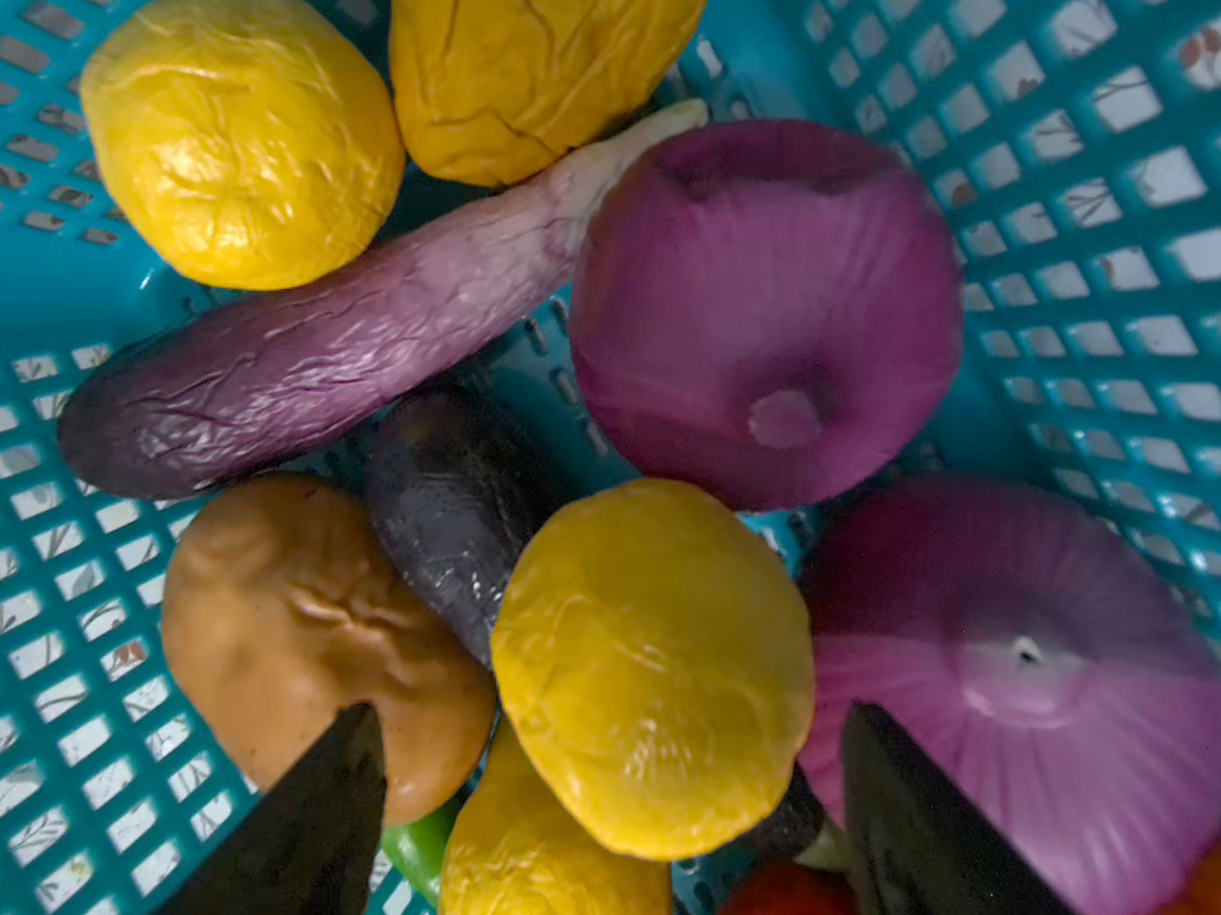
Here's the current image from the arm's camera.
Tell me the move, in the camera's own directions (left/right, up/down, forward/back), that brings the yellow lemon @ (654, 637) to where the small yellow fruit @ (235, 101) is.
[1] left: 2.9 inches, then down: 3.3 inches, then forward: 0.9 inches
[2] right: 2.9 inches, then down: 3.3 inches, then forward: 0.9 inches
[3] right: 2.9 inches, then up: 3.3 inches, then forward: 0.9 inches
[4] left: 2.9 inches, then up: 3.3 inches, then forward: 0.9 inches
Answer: [4]
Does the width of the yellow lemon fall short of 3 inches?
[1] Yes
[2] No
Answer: [1]
